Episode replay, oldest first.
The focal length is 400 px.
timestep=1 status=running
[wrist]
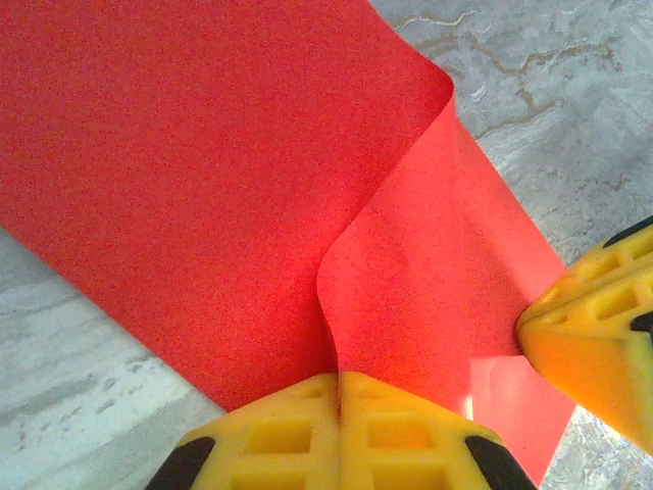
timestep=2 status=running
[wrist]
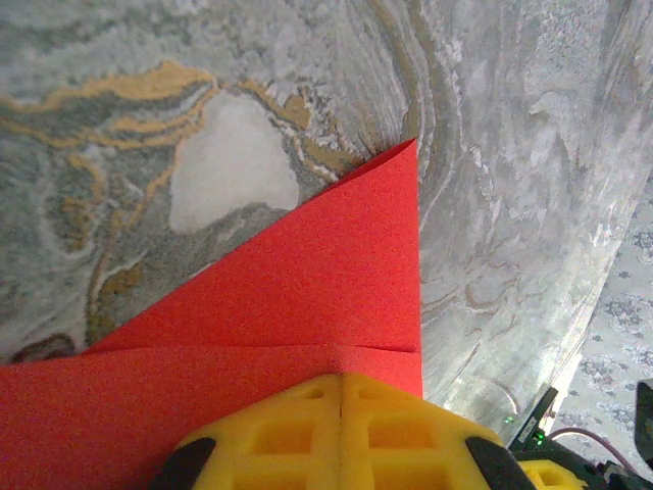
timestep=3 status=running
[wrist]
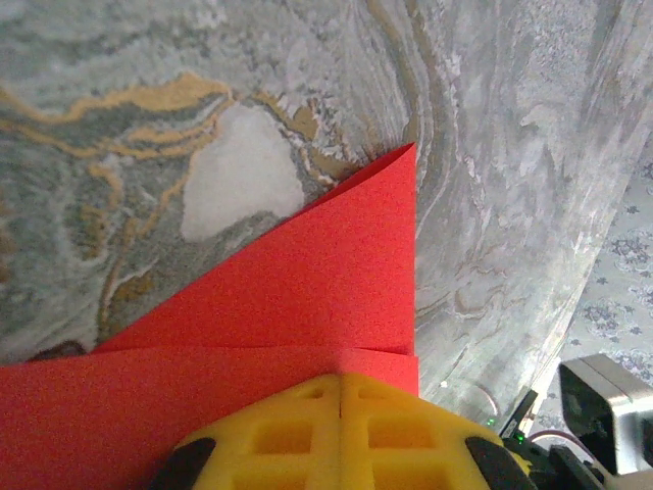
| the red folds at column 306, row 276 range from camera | 7cm |
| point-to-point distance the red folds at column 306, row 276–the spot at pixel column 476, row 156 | 7cm |
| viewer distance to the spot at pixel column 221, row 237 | 6cm |
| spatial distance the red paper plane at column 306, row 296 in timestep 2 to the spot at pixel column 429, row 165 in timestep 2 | 4cm |
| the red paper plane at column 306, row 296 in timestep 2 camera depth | 7cm |
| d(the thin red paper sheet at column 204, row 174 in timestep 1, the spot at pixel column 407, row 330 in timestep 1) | 6cm |
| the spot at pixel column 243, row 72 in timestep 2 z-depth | 5cm |
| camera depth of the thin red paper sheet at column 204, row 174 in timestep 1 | 9cm |
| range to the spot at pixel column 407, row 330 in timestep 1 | 10cm |
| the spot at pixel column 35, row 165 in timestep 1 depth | 7cm |
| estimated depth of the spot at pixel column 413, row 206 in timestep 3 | 9cm |
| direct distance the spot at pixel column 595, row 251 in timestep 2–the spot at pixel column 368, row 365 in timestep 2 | 35cm |
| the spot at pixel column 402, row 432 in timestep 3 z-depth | 7cm |
